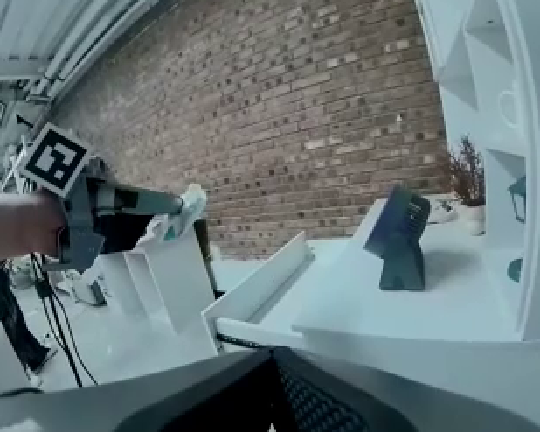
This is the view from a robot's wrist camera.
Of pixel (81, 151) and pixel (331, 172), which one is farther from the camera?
I think pixel (331, 172).
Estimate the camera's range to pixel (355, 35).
About 1.20 metres from the camera.
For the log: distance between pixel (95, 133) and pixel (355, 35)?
Looks like 2.78 metres.
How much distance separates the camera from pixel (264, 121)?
1.60 metres, roughly.
